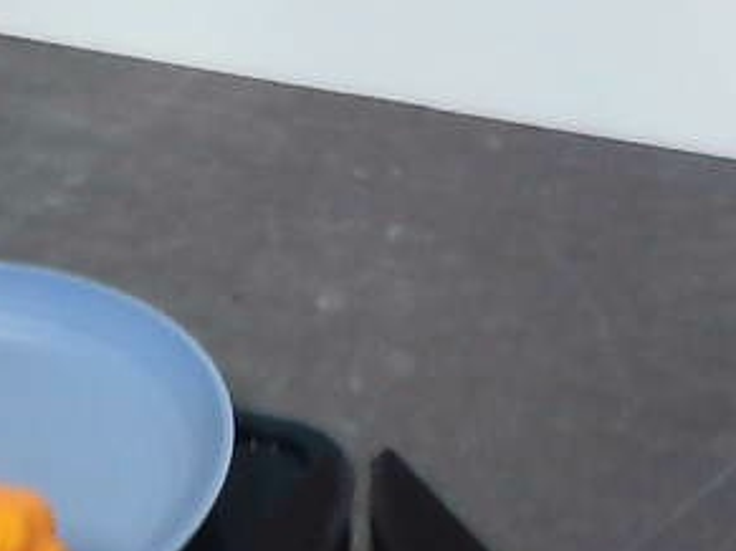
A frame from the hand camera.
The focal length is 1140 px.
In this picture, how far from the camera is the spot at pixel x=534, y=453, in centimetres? 42.2 centimetres.
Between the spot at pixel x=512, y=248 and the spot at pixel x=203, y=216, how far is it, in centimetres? 15.4 centimetres.
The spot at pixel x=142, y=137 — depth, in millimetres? 637 millimetres.
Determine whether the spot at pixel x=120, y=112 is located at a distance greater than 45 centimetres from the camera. Yes.
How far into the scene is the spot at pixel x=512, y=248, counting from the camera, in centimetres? 56.8 centimetres.
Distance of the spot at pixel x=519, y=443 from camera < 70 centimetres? Yes.
